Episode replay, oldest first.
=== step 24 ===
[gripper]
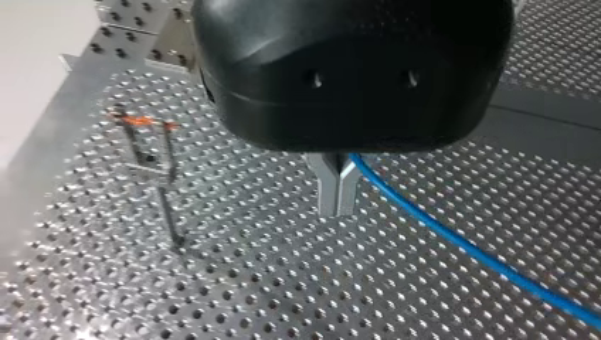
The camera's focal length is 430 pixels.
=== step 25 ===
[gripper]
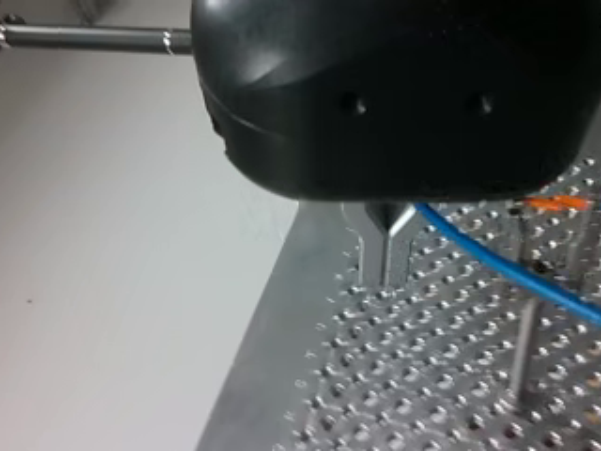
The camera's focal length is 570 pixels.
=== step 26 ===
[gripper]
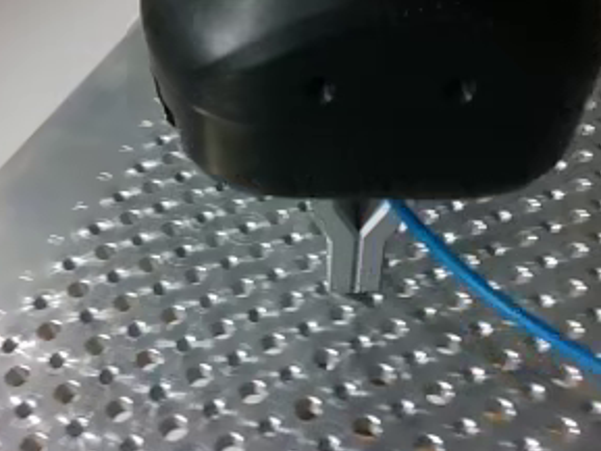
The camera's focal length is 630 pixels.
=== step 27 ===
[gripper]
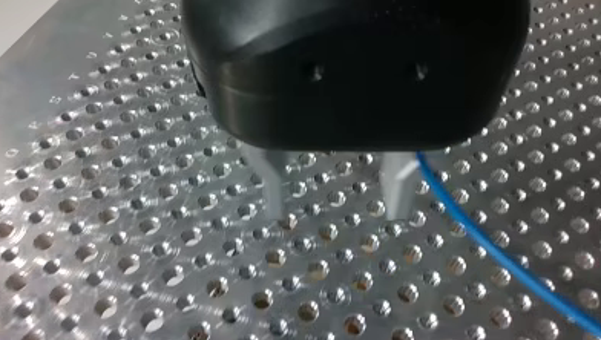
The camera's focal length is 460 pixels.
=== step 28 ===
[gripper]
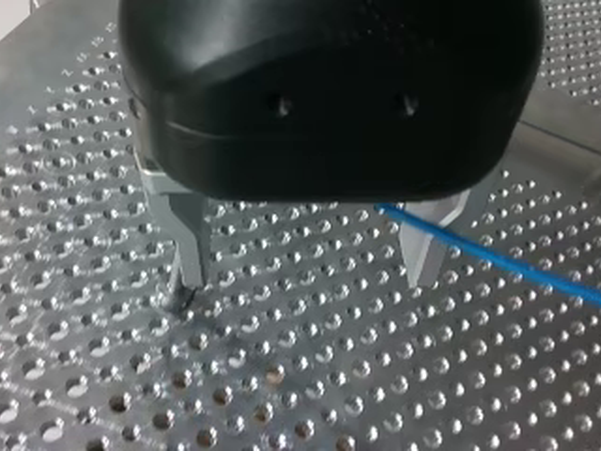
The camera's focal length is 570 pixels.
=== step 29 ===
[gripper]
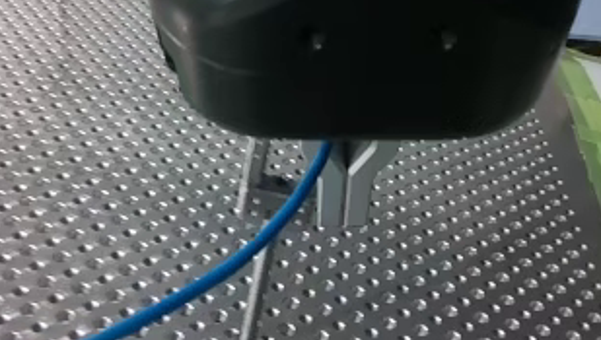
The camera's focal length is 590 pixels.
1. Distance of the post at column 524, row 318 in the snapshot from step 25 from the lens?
The post at column 524, row 318 in the snapshot from step 25 sits 24.5 cm from the camera.
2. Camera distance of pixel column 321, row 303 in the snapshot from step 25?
Measured from the camera, pixel column 321, row 303 in the snapshot from step 25 is 37.8 cm away.
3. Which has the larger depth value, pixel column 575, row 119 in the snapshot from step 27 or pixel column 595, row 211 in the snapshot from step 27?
Out of pixel column 575, row 119 in the snapshot from step 27 and pixel column 595, row 211 in the snapshot from step 27, the one further from the camera is pixel column 575, row 119 in the snapshot from step 27.
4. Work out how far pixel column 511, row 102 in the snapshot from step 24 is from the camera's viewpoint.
From where the picture was taken, pixel column 511, row 102 in the snapshot from step 24 is about 55.0 cm away.
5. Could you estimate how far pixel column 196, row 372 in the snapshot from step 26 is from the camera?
Along the camera's viewing axis, pixel column 196, row 372 in the snapshot from step 26 is 22.1 cm out.
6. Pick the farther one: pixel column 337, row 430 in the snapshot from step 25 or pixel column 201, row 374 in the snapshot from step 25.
Of pixel column 337, row 430 in the snapshot from step 25 and pixel column 201, row 374 in the snapshot from step 25, the camera is farther from pixel column 201, row 374 in the snapshot from step 25.
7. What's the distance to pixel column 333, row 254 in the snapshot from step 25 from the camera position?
The depth of pixel column 333, row 254 in the snapshot from step 25 is 40.2 cm.
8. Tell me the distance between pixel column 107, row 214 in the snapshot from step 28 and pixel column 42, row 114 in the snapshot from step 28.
Pixel column 107, row 214 in the snapshot from step 28 and pixel column 42, row 114 in the snapshot from step 28 are 8.1 cm apart.
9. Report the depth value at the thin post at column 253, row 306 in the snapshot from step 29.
The depth at the thin post at column 253, row 306 in the snapshot from step 29 is 29.3 cm.
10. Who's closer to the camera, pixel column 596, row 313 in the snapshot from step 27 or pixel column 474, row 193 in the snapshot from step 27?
Weighing pixel column 596, row 313 in the snapshot from step 27 against pixel column 474, row 193 in the snapshot from step 27 for camera distance, the nearer is pixel column 596, row 313 in the snapshot from step 27.
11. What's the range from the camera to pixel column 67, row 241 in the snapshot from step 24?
Pixel column 67, row 241 in the snapshot from step 24 is at a depth of 37.8 cm.
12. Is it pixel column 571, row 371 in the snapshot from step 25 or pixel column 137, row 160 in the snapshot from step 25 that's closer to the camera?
Between pixel column 571, row 371 in the snapshot from step 25 and pixel column 137, row 160 in the snapshot from step 25, the one more in the foreground is pixel column 571, row 371 in the snapshot from step 25.
